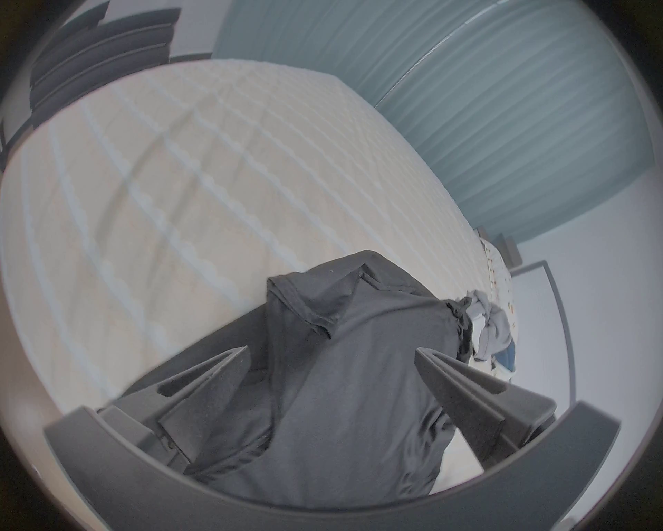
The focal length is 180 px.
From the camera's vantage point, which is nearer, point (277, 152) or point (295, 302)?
point (295, 302)

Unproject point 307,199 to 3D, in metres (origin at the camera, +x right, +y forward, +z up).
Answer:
(-0.035, 0.260, 0.099)

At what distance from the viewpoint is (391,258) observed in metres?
0.328

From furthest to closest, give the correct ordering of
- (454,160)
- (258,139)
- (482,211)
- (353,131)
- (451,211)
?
(482,211)
(454,160)
(451,211)
(353,131)
(258,139)

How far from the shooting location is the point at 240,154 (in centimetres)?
21.8

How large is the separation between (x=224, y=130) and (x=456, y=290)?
67.5 centimetres

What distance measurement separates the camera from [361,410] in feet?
0.617

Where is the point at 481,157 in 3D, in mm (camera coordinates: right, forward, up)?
(1075, 913, 766)

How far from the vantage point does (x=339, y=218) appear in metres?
0.285

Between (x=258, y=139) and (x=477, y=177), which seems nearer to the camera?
(x=258, y=139)

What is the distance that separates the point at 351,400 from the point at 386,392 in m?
0.065

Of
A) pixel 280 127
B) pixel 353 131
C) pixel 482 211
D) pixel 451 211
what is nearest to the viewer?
pixel 280 127

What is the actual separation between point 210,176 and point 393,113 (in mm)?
1360

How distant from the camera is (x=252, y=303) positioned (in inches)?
6.70

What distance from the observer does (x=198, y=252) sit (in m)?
0.154

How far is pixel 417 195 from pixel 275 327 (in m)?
0.599

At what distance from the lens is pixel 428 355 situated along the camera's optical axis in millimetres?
82

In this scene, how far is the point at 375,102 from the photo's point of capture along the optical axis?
3.109 ft

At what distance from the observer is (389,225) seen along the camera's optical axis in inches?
14.33

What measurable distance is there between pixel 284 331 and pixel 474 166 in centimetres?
157.6

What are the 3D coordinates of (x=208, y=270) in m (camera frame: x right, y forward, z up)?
(-0.121, 0.155, -0.005)

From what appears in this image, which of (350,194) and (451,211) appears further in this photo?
(451,211)

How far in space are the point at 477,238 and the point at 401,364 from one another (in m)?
1.277
